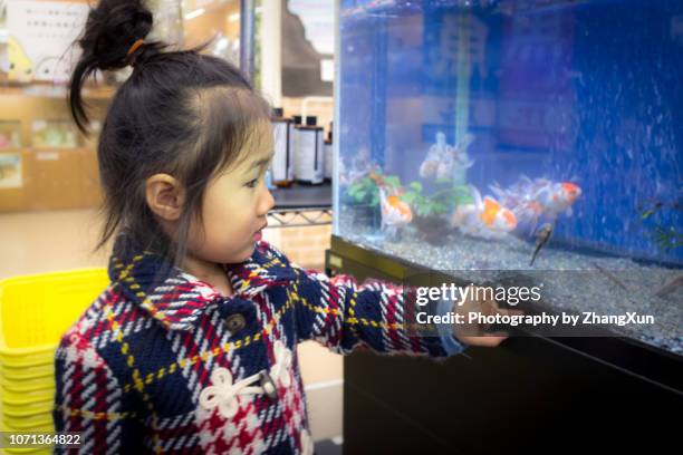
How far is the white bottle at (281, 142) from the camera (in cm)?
204.9
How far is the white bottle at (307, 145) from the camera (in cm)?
211.3
